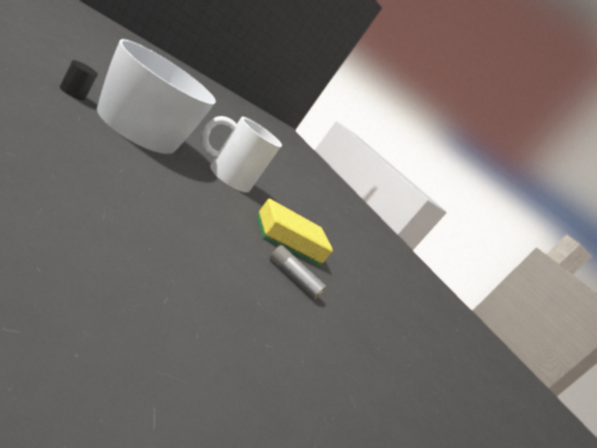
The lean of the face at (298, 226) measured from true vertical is 89 deg.
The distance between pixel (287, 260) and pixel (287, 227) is 61 millimeters.
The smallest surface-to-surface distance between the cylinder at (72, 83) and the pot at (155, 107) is 10 millimeters.
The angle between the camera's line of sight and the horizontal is 17 deg.
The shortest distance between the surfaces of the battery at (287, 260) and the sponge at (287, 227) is 32 millimeters.
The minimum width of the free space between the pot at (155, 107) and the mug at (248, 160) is 13 millimeters.
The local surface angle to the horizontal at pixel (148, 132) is 80 deg.
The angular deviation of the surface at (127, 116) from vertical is 9 deg.
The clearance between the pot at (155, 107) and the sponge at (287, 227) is 135 millimeters.
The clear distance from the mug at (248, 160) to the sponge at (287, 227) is 62 millimeters.
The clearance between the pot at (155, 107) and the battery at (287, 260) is 198 millimeters.
